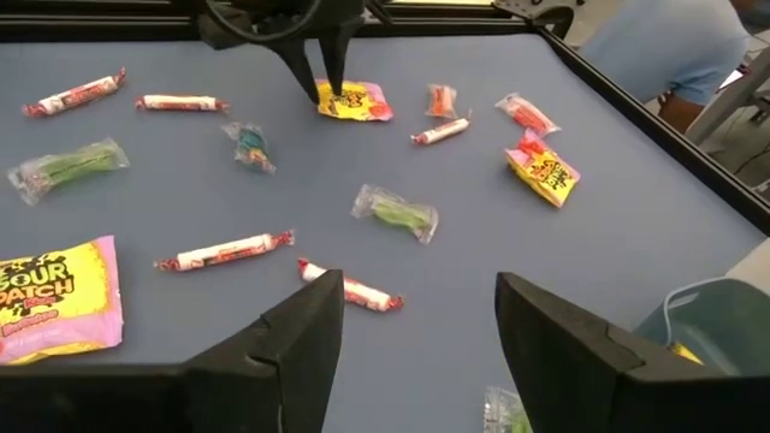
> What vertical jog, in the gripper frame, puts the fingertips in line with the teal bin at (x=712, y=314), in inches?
4.5 down
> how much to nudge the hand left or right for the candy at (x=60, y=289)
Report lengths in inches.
8.1 left
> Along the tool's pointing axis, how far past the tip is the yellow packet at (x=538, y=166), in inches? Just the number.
11.5
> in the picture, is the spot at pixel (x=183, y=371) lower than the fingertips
yes
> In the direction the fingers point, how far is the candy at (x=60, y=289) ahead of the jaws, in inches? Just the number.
4.1
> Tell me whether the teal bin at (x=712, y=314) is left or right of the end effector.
right
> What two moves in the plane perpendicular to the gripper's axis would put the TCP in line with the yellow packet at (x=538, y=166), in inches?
5.5 right; 1.3 down
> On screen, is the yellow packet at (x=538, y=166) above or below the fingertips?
above
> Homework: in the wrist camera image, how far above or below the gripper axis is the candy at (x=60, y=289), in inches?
2.5 down
